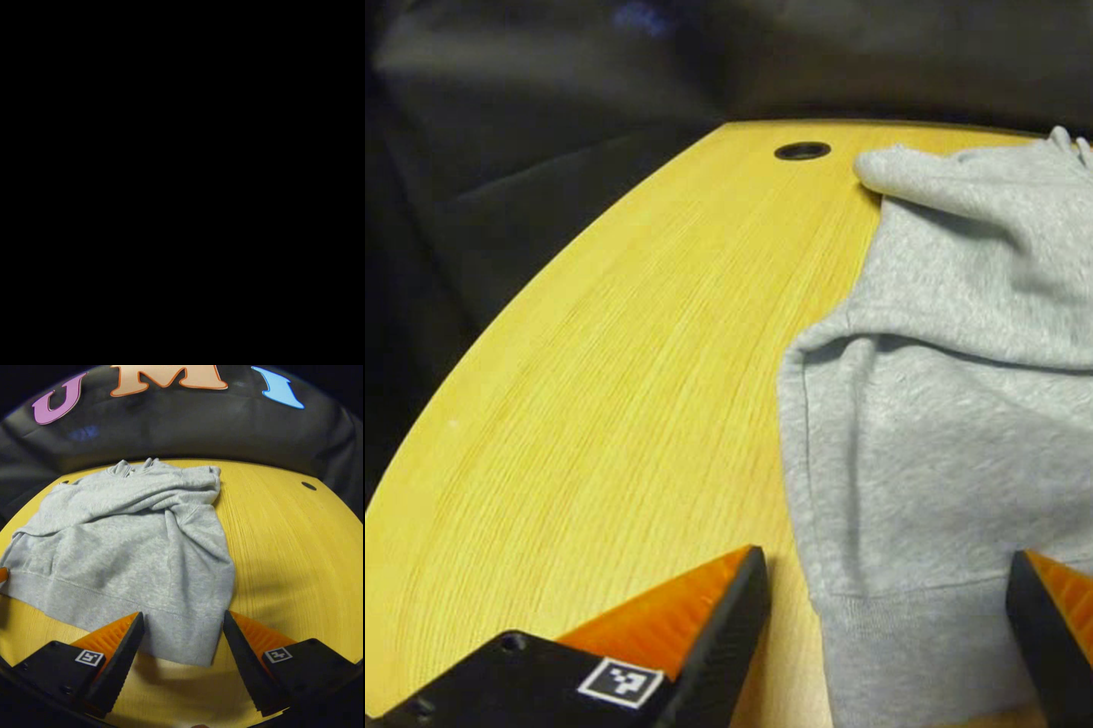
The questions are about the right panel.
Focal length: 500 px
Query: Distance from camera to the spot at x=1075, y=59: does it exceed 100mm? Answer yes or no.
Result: Yes.
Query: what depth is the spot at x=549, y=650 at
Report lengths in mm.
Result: Estimated at 82mm.
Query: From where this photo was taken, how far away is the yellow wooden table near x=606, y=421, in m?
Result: Roughly 0.23m.
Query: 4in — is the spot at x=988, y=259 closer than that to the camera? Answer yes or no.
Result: No.
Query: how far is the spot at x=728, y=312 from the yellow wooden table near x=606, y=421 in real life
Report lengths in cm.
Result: Roughly 9cm.
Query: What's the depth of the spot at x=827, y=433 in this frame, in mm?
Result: I'd estimate 177mm.
